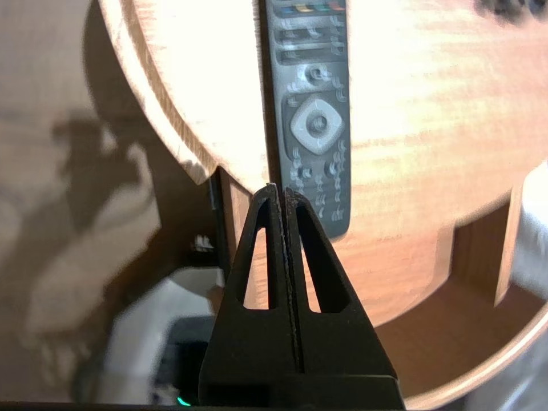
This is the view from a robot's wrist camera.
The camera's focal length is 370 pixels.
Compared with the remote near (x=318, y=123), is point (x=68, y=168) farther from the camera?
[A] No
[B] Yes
B
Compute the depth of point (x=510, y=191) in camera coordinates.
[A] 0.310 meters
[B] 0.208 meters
A
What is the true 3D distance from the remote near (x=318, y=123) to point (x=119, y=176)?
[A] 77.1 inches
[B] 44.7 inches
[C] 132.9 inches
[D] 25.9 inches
D
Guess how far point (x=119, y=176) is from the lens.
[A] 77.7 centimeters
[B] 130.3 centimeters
A
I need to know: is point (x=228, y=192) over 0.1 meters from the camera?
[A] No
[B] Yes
B
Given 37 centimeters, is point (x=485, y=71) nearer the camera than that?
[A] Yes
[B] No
A
